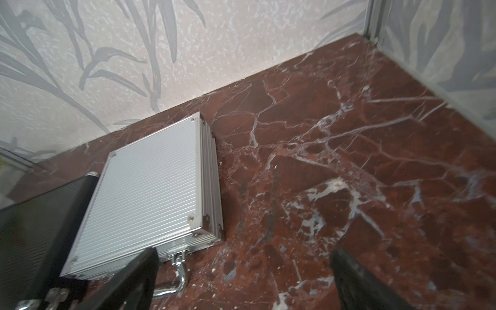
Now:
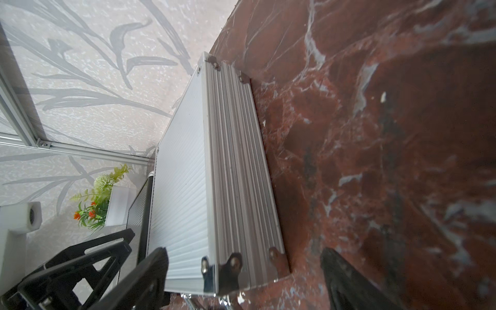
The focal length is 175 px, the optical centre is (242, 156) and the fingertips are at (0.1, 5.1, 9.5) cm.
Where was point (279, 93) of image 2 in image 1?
[233, 150]
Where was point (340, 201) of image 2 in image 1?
[255, 203]
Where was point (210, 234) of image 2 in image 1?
[198, 202]
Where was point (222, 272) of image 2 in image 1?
[203, 220]
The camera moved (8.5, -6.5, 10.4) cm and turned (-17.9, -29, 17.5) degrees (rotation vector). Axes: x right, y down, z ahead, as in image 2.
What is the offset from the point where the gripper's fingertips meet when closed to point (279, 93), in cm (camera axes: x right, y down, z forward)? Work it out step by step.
Same point in image 1: (233, 150)
Lens distortion: small
Without the rotation = (233, 150) rotated by (17.9, 29, -17.5) degrees = (318, 77)
Parallax in x = 318 - 279 = 39 px
Pixels from centre = 318 - 242 = 76 px
Depth = (focal length · move right - pixels from centre · move ahead) / parallax = (175 · 8.5 - 76 · 10.4) / 39 = (1487.5 - 790.4) / 39 = 697.1 / 39 = 17.9 cm
Right of the camera ≈ 3.8 cm
Down from the camera ≈ -6.0 cm
Offset = (right, down, depth) - fingertips = (3.8, -6.0, 17.9) - (0.1, 5.1, 9.5) = (3.7, -11.1, 8.4) cm
Between the fingers? no
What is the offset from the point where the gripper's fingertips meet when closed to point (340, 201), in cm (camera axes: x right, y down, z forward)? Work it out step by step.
Same point in image 1: (255, 203)
Lens distortion: small
Without the rotation = (255, 203) rotated by (17.9, 29, -17.5) degrees = (362, 128)
Parallax in y = 128 - 201 = -73 px
Pixels from centre = 128 - 156 = -28 px
Depth = (focal length · move down - pixels from centre · move ahead) / parallax = (175 · (-6.5) - (-28) · 10.4) / (-73) = (-1137.5 - (-291.2)) / (-73) = -846.3 / (-73) = 11.6 cm
Right of the camera ≈ 6.5 cm
Down from the camera ≈ 2.8 cm
Offset = (right, down, depth) - fingertips = (6.5, 2.8, 11.6) - (0.1, 5.1, 9.5) = (6.4, -2.3, 2.1) cm
Between the fingers? no
